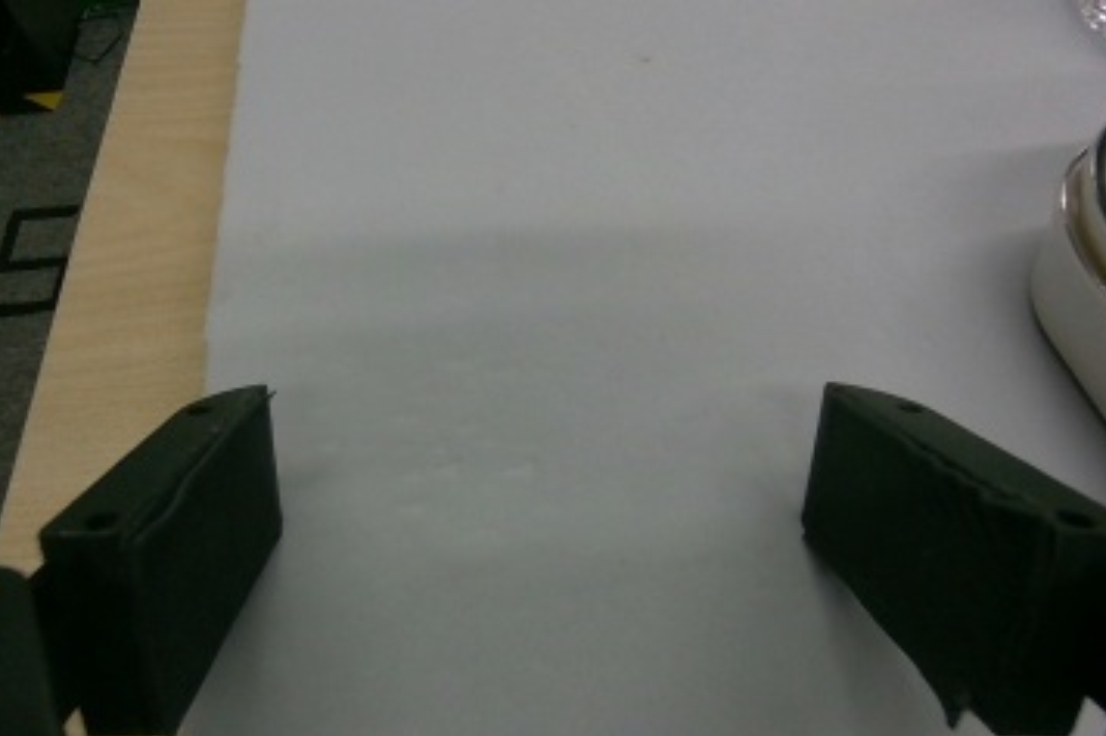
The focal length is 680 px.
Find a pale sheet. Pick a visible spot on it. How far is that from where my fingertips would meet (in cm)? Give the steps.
Where the fingertips would meet: pixel (545, 417), depth ≈ 11.4 cm
Pale sheet: pixel (607, 187), depth ≈ 13.2 cm
Forward = object depth − fingertip depth = 13.2 − 11.4 = 1.8 cm
Right of the fingertips ≈ 1.4 cm
Down from the fingertips ≈ -4.4 cm
Distance = √(forward² + right² + down²) = √(1.8² + 1.4² + (-4.4)²) = 5.0 cm
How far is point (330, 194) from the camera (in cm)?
13.8
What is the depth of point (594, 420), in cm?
9.8
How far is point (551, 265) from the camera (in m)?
0.126
